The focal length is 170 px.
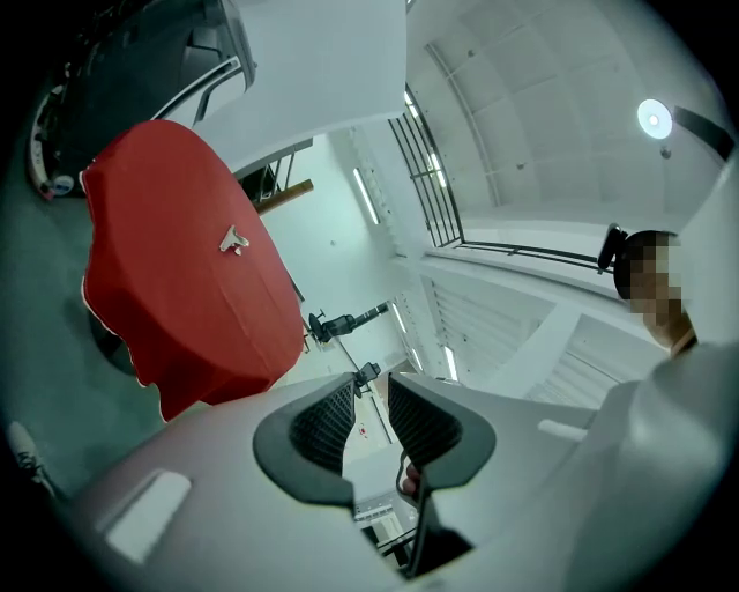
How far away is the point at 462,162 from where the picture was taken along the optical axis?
418.9 centimetres

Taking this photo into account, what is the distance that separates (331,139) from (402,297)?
4349 millimetres

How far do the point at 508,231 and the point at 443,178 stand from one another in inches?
79.13

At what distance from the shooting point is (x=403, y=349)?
19.178 ft

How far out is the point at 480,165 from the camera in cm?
374.0

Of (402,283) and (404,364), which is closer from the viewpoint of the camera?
(402,283)

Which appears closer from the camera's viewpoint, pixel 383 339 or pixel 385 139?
pixel 385 139

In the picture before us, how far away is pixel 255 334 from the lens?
1.411 ft

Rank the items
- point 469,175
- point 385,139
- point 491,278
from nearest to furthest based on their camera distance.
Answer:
point 491,278 < point 385,139 < point 469,175

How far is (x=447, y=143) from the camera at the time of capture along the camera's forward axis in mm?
4222

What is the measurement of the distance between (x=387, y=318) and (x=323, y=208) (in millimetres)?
3506

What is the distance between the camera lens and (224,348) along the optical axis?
287 mm

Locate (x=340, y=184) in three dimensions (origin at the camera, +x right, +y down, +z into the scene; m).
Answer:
(-0.684, -2.324, 3.412)

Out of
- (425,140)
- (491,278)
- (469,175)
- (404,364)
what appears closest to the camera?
(491,278)

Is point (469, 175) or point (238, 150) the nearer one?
point (238, 150)

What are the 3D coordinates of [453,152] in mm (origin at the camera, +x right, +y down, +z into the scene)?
(2512, -4298, 4237)

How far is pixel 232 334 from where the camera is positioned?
0.334 metres

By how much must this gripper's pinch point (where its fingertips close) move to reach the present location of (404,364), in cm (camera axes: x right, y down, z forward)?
(116.3, 254.6, 573.2)

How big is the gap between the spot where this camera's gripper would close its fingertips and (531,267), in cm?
201.3

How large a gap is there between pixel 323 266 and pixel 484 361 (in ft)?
12.497

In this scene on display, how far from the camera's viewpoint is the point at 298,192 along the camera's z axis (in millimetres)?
2199

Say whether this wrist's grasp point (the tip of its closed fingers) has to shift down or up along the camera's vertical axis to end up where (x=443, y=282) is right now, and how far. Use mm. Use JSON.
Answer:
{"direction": "up", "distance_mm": 191}

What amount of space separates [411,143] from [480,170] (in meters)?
2.536

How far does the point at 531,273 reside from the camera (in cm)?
134.8

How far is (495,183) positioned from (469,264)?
3544 mm

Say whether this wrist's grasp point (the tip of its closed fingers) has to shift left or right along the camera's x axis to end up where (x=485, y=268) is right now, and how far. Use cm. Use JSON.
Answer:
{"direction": "right", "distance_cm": 138.2}

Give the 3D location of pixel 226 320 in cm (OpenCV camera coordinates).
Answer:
(-33.8, 6.9, 33.6)
